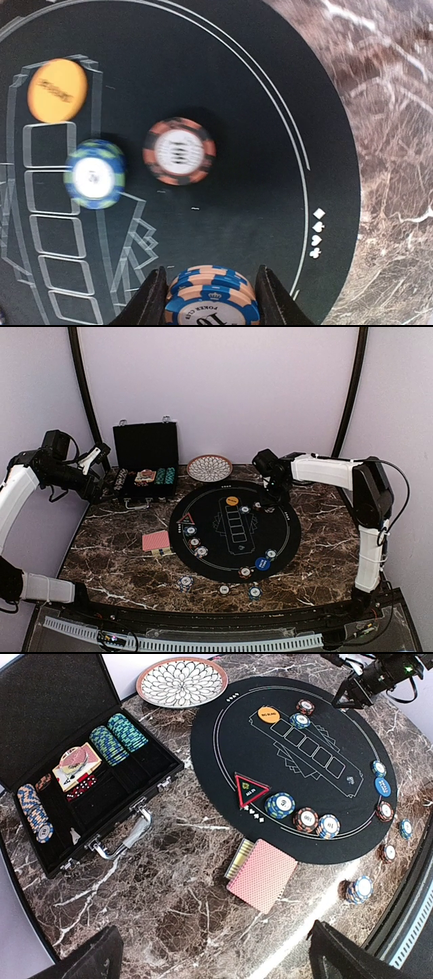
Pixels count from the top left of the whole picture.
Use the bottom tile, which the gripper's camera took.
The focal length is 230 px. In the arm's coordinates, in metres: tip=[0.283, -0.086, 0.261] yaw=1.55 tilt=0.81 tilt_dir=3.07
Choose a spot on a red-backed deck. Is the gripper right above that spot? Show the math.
Red-backed deck: pixel (262, 874)
Spot straight below the gripper: (205, 917)
Error right in the image ≈ 0.079 m
Error up in the image ≈ 0.059 m
Image right, in the arm's axes = (cos(yaw), sin(yaw)) = (cos(1.55), sin(1.55)) = (0.021, 1.000)
Image up, in the arm's axes = (-sin(yaw), cos(yaw)) = (-1.000, 0.021)
Move = error right × image right + error up × image up = 0.079 × (0.021, 1.000) + 0.059 × (-1.000, 0.021) = (-0.057, 0.080) m
New position = tip + move = (0.283, -0.086) + (-0.057, 0.080) = (0.226, -0.006) m
Length of the move = √((-0.057)² + 0.080²) = 0.098 m
Lined up (within 0.02 m)? 0.098 ≥ 0.02, so no
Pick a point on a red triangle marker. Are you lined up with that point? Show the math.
Red triangle marker: pixel (250, 789)
Spot straight below the gripper: (205, 917)
Error right in the image ≈ 0.078 m
Error up in the image ≈ 0.208 m
Image right, in the arm's axes = (cos(yaw), sin(yaw)) = (cos(1.55), sin(1.55)) = (0.021, 1.000)
Image up, in the arm's axes = (-sin(yaw), cos(yaw)) = (-1.000, 0.021)
Move = error right × image right + error up × image up = 0.078 × (0.021, 1.000) + 0.208 × (-1.000, 0.021) = (-0.206, 0.082) m
New position = tip + move = (0.283, -0.086) + (-0.206, 0.082) = (0.077, -0.004) m
Length of the move = √((-0.206)² + 0.082²) = 0.222 m
Lined up (within 0.02 m)? 0.222 ≥ 0.02, so no
